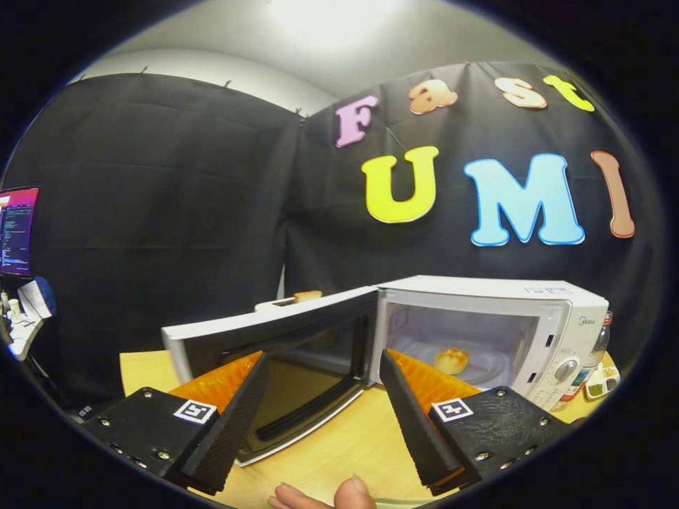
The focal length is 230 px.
Q1. Report the depth value at the square black-and-white marker tag at [452, 408]. I need it in millimeters.
A1. 64

Q2. Range to the white microwave at [504, 311] in millimeters?
A2. 247

Q3. Does the bread roll at [452, 360] appear closer to the camera than pixel [401, 244] in this picture?
A3. Yep.

Q4. Does pixel [235, 199] or pixel [471, 301] sit farther from the camera?
A4. pixel [235, 199]

Q5. Camera-to-pixel [339, 347] range in millimeters?
A5. 316

Q6. Determine whether pixel [286, 181] or pixel [372, 261] is closer to the camera.
A6. pixel [372, 261]

Q7. What's the distance from my viewpoint to pixel [265, 211] in millimeters?
A7. 1057

